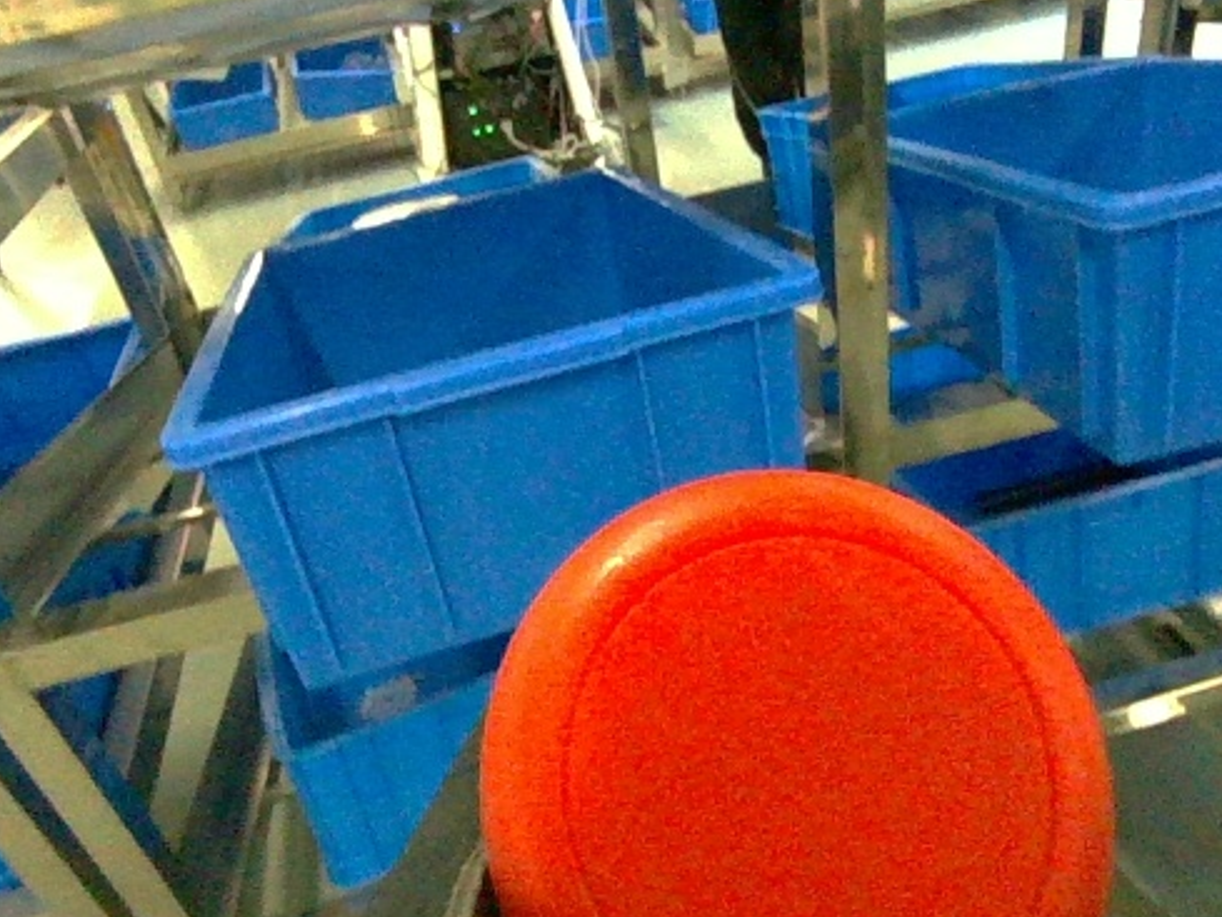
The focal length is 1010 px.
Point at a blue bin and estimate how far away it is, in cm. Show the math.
Pixel: (433, 396)
Edge pixels: (216, 494), (790, 318)
Size in the image = sqrt((790 - 216)**2 + (494 - 318)**2) = 600 px
Physical size ~ 31.0 cm
Distance from the camera = focal length * physical size / size in the image = 1010 * 31.0 / 600 = 52.2 cm
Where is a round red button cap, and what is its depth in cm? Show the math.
Pixel: (795, 768)
Edge pixels: (486, 745), (1103, 745)
Size in the image = 1103 - 486 = 617 px
Physical size ~ 4.0 cm
Distance from the camera = focal length * physical size / size in the image = 1010 * 4.0 / 617 = 6.5 cm
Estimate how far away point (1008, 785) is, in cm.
6.3
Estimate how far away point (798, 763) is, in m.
0.064
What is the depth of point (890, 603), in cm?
6.5
